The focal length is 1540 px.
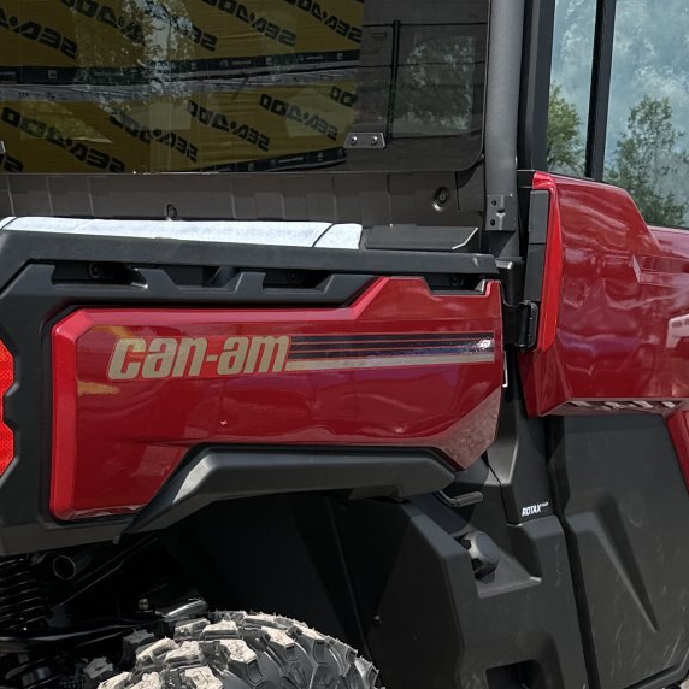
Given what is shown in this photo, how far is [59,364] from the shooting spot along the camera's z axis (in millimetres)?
2359

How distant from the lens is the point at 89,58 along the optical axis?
3.80 meters

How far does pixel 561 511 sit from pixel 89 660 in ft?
4.07

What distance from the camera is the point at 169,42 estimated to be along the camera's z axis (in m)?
3.71

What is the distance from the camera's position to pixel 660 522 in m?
4.11

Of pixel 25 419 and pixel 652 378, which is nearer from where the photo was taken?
pixel 25 419

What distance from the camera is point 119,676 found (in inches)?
107

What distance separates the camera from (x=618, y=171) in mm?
3761

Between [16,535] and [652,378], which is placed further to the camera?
[652,378]

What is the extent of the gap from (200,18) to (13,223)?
2.28 ft

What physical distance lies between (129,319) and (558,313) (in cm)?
128

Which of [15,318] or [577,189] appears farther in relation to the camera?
[577,189]

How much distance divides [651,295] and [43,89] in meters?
1.59

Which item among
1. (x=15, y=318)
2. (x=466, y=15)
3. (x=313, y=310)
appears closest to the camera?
(x=15, y=318)

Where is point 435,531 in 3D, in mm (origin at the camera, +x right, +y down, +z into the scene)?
(191, 396, 3256)

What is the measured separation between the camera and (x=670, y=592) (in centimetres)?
418

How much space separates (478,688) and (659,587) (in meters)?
0.89

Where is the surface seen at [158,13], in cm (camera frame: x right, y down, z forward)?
(-45, -79, 371)

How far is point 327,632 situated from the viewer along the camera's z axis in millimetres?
3379

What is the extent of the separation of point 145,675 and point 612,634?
1578 mm

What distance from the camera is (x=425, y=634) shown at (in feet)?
10.9

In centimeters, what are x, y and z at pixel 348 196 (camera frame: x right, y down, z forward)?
(1, -33, 351)

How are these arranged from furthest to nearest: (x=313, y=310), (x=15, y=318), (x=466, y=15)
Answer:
(x=466, y=15)
(x=313, y=310)
(x=15, y=318)
